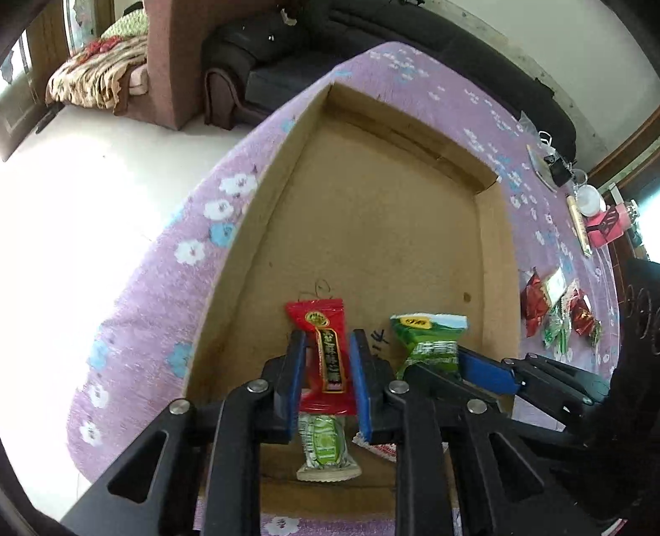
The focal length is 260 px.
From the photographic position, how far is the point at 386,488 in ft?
0.379

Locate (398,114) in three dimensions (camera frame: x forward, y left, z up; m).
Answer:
(0.200, -0.063, 0.140)

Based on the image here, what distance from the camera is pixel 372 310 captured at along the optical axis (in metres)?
0.159

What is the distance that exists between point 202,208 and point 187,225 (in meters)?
0.016

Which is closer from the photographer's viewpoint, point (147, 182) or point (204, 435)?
point (204, 435)

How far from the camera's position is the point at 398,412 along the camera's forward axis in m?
0.068

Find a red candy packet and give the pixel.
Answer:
(318,320)

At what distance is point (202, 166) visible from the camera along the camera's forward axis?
39.31 inches

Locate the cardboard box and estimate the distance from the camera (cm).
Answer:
(371,228), 18.2 cm

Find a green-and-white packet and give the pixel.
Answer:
(324, 445)

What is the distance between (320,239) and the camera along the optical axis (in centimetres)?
16.6

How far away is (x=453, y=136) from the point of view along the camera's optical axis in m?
0.288

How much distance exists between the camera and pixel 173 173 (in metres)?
0.948

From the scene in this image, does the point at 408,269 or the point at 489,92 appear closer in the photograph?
the point at 408,269

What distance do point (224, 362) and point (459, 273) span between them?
18.6 centimetres

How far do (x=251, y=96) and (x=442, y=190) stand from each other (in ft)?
3.365

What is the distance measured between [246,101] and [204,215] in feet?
3.569

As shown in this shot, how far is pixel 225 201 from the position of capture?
15.9 cm

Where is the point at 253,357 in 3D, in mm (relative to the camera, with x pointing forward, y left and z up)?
(129, 41, -48)

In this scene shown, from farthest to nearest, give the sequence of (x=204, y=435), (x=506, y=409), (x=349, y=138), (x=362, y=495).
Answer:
1. (x=349, y=138)
2. (x=506, y=409)
3. (x=362, y=495)
4. (x=204, y=435)
